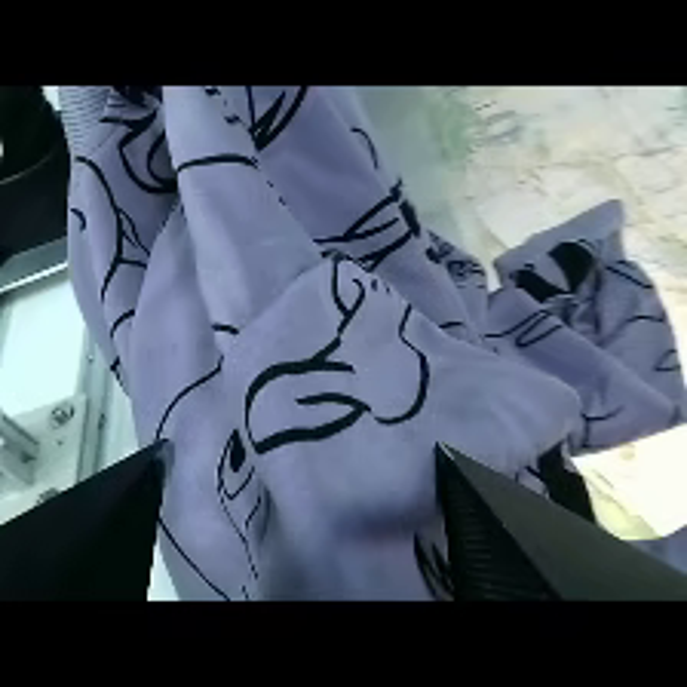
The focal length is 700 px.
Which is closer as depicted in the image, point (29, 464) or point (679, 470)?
point (679, 470)

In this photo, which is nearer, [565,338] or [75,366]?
[565,338]

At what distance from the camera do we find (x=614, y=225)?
0.431 metres

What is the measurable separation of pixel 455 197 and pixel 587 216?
10.5 cm

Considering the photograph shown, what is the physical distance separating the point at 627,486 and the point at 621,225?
176 mm

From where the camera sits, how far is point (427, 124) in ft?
1.893

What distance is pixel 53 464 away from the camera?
0.511 metres

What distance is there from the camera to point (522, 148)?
516mm

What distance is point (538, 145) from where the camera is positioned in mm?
511

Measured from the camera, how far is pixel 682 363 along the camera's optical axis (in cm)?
37.1

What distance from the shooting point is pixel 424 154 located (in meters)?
0.556

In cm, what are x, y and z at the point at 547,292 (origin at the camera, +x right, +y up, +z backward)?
(14.5, 5.1, -40.8)

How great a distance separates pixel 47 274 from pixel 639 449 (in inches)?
21.09

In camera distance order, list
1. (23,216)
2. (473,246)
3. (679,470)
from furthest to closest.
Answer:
1. (23,216)
2. (473,246)
3. (679,470)

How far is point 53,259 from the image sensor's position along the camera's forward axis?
0.672 meters

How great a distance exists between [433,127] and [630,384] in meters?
0.301

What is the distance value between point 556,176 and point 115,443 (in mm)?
362

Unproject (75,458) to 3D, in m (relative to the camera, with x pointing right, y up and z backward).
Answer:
(-0.160, -0.056, -0.505)

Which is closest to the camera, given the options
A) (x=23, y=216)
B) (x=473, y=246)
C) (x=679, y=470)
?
(x=679, y=470)

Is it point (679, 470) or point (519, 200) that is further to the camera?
point (519, 200)

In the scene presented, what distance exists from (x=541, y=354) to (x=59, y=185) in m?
0.468

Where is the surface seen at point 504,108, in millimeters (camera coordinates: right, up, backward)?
(161, 213, -550)

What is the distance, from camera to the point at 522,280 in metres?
0.413
